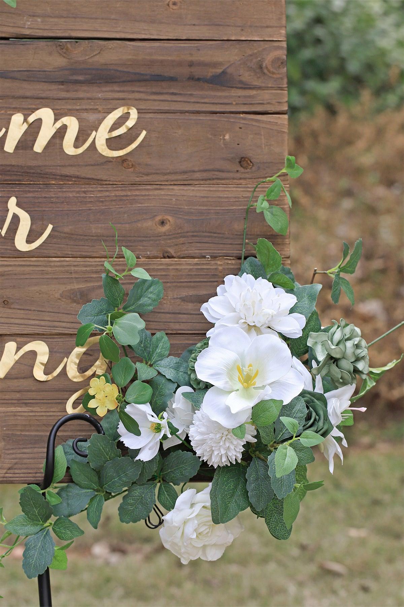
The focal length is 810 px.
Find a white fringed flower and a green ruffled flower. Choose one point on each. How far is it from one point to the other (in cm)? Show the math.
White fringed flower: at (254, 308), depth ≈ 91.8 cm
Green ruffled flower: at (340, 353), depth ≈ 93.2 cm
Offset in the image plane ≈ 11.4 cm
Depth offset = 93.2 - 91.8 = 1.4 cm
Straight-line distance = √(offset in the image plane² + depth offset²) = √(11.4² + 1.4²) = 11.5 cm
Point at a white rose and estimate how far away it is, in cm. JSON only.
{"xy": [196, 528], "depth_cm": 92.5}
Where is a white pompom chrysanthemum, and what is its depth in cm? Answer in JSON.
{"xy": [217, 440], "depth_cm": 88.4}
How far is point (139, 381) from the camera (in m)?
0.919
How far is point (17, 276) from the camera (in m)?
0.986
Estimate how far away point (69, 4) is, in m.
0.996
